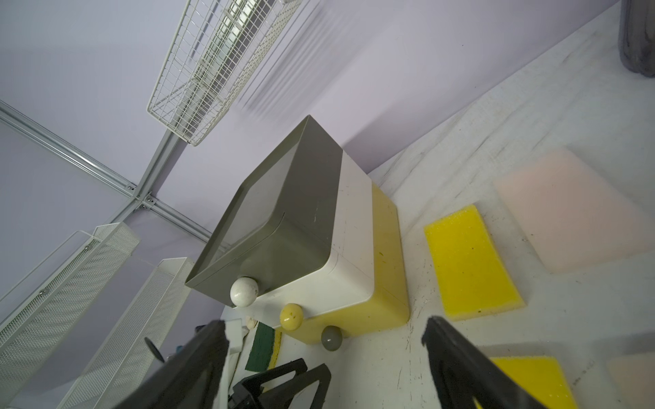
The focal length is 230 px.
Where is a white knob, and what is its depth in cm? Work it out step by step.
Location: (244, 291)
Opposite edges: (230, 292), (258, 292)
Size in the image = 258 − 230 = 28 px
Real size ≈ 2.7 cm
Distance from the camera = focal length × real size ÷ size in the image = 230 × 2.7 ÷ 28 = 22.2 cm
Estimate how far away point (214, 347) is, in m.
0.086
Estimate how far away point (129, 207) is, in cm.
70.9
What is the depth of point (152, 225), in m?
0.745
